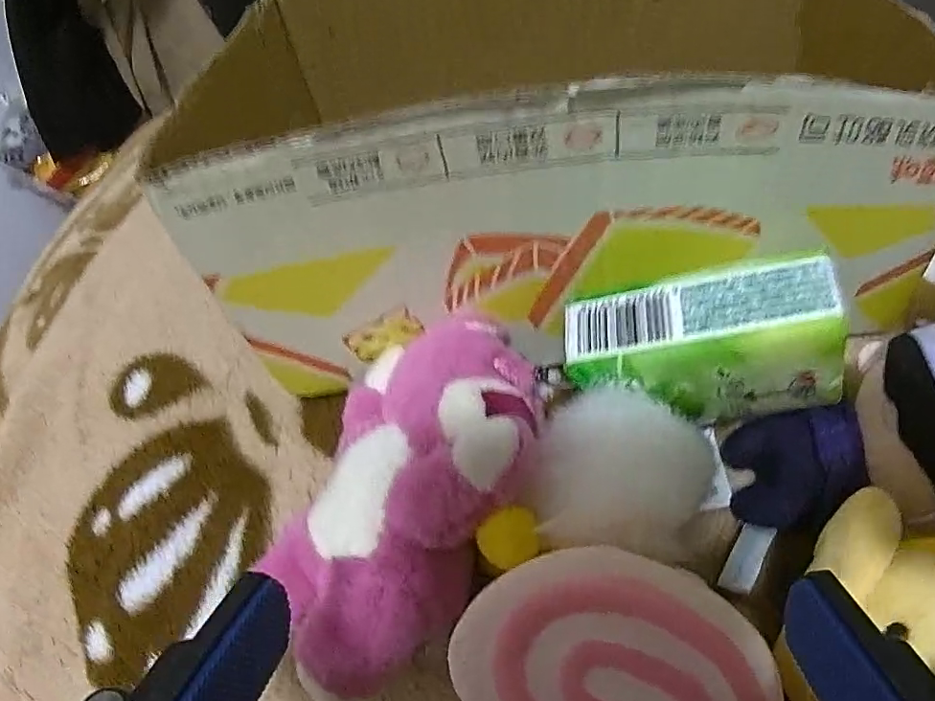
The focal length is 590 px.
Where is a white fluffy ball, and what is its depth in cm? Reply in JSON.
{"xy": [624, 467], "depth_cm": 14.5}
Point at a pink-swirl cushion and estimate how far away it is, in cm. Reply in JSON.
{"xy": [624, 683], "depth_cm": 11.5}
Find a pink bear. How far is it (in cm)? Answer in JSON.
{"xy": [403, 491], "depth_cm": 14.8}
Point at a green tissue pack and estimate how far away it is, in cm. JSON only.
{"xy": [715, 338], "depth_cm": 14.2}
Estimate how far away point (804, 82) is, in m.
0.112
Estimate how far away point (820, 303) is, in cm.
13.1
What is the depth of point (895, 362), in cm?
15.1
